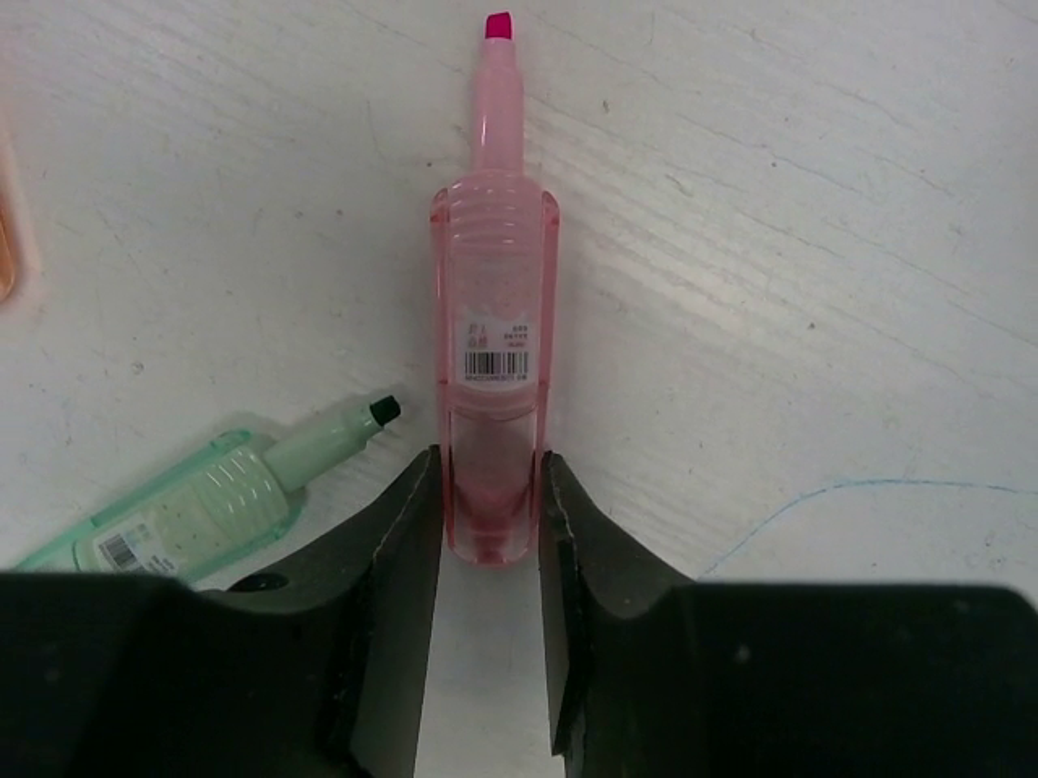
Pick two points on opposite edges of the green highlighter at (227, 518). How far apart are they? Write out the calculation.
Physical size: about 2.5 cm
Opposite edges: (190, 458), (249, 553)
Size in the image = sqrt((249 - 190)^2 + (553 - 458)^2) = 112 px
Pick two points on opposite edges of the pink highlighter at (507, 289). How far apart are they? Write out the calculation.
Physical size: about 2.5 cm
Opposite edges: (437, 289), (553, 289)
Size in the image = 553 - 437 = 116 px
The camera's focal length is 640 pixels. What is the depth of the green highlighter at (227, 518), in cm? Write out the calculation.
Depth = focal length * physical size / size in the image = 640 * 2.5 / 112 = 14.3 cm
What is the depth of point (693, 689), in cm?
3.5
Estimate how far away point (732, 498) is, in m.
0.153
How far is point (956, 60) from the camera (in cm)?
13.4
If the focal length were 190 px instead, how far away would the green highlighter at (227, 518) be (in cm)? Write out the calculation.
Depth = focal length * physical size / size in the image = 190 * 2.5 / 112 = 4.2 cm
